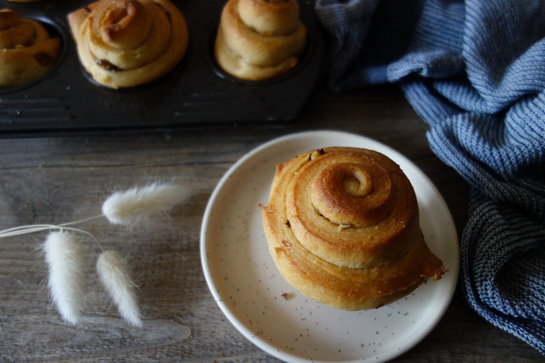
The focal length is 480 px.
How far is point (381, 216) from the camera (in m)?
0.221
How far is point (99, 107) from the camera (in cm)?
29.8
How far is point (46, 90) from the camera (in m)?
0.301
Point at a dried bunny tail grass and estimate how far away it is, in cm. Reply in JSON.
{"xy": [65, 274], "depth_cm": 24.9}
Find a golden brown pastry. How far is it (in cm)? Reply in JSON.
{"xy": [347, 228], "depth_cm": 22.1}
